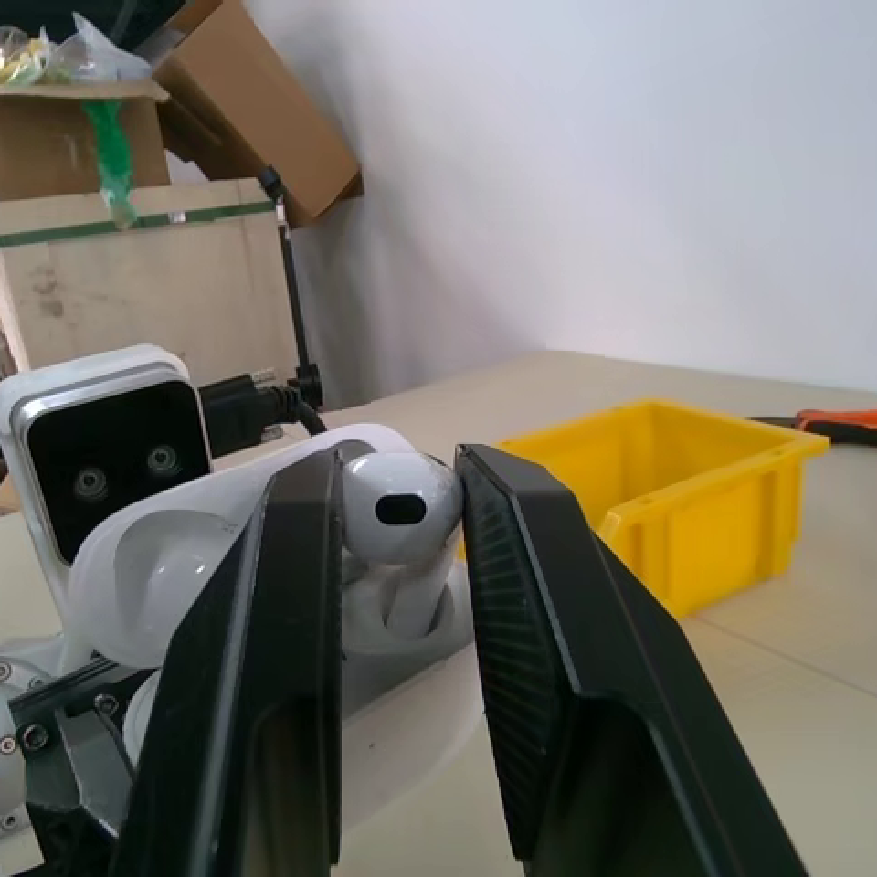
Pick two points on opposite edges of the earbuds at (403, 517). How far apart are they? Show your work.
True span ≈ 2.6 cm
Opposite edges: (403, 452), (403, 636)
Apparent span = 636 - 452 = 184 px
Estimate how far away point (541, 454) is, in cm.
44.6
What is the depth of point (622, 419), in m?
0.471
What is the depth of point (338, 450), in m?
0.100
